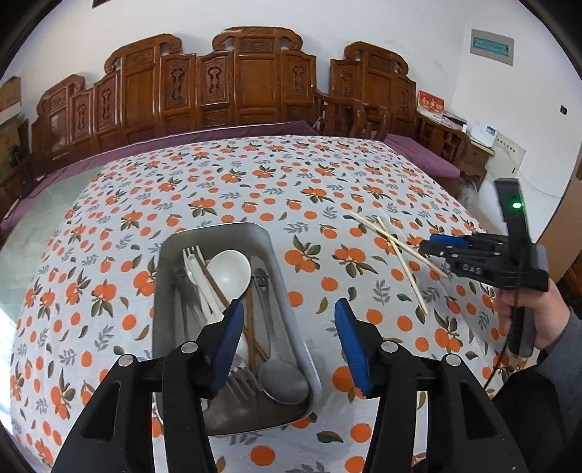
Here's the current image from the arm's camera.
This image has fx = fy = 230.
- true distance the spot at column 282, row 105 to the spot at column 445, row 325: 1320 mm
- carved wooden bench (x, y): column 250, row 86
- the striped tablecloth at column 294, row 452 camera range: not in the image
